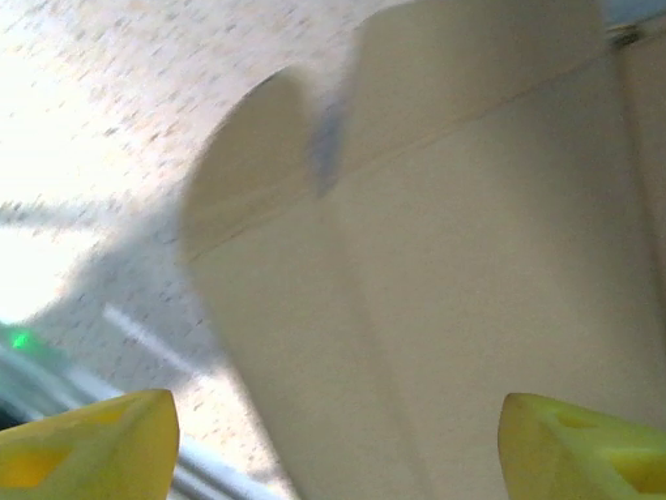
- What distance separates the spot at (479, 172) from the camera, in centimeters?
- approx. 18.8 centimeters
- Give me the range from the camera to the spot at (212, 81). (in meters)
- approx. 0.317 meters
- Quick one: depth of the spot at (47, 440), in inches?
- approx. 2.8 inches
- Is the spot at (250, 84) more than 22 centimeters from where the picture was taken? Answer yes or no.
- yes
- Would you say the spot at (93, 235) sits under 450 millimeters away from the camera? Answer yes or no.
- yes
